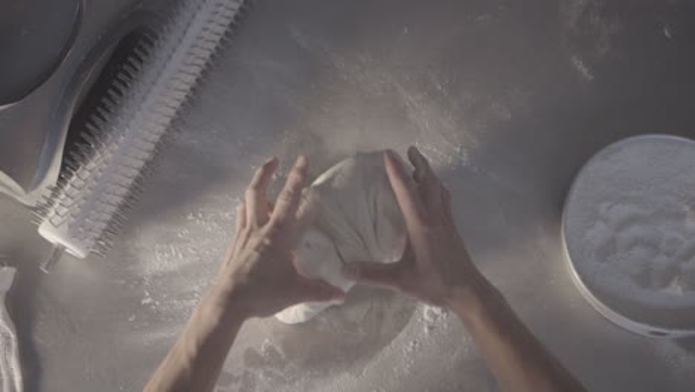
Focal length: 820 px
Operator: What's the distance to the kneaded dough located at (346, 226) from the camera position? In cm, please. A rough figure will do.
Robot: 82cm
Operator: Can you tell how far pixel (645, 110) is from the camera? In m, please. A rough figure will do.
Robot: 0.90m
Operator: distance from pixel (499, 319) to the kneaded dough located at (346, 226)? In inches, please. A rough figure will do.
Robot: 7in
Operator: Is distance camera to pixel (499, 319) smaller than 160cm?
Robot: Yes
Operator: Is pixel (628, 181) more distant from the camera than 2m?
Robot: No
